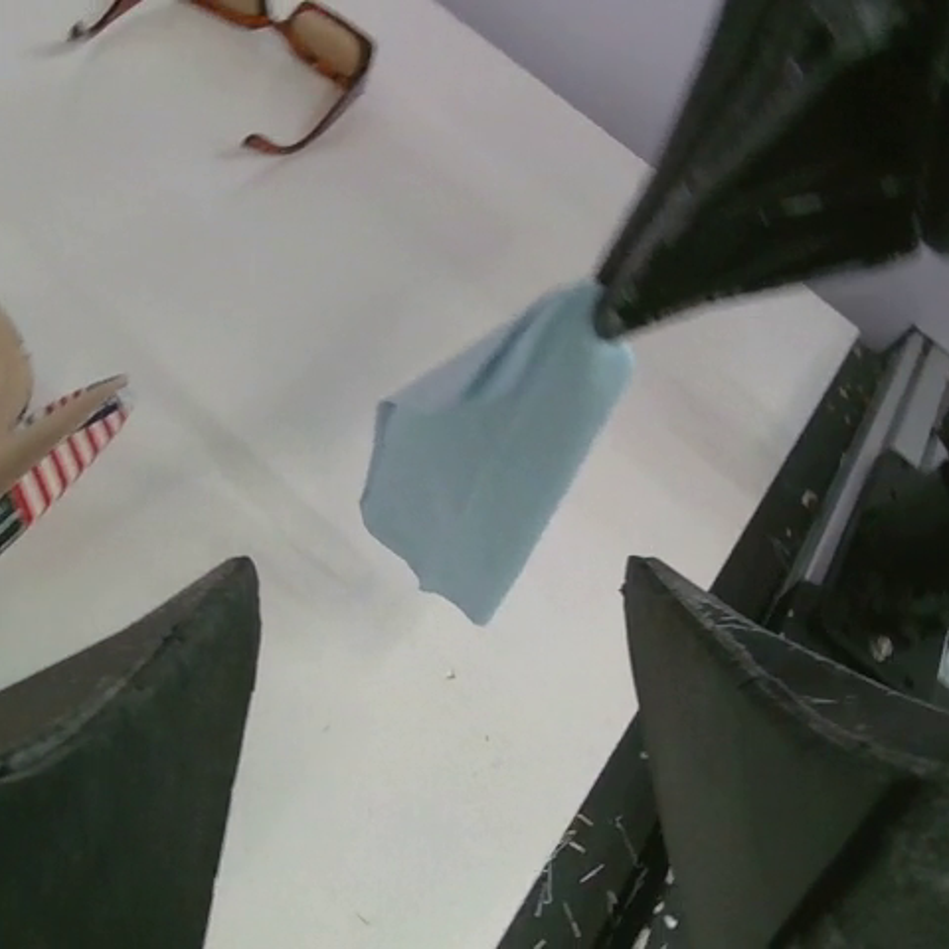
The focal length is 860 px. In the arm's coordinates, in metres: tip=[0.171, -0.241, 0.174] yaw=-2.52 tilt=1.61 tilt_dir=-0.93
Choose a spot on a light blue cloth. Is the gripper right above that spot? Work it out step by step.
Light blue cloth: pixel (491, 426)
Spot straight below the gripper: (240, 862)
Offset right in the picture ≈ 0.032 m
Offset up in the picture ≈ 0.090 m
Picture right, in the arm's axes = (cos(yaw), sin(yaw)) = (cos(-2.52), sin(-2.52)) = (-0.813, -0.582)
Picture up, in the arm's axes = (-sin(yaw), cos(yaw)) = (0.582, -0.813)
Move = offset right * picture right + offset up * picture up = 0.032 * (-0.813, -0.582) + 0.090 * (0.582, -0.813) = (0.026, -0.092) m
New position = tip + move = (0.171, -0.241) + (0.026, -0.092) = (0.197, -0.333) m
Distance to move = sqrt(0.026^2 + (-0.092)^2) = 0.096 m
Lined up (within 0.02 m)? 0.096 >= 0.02, so no
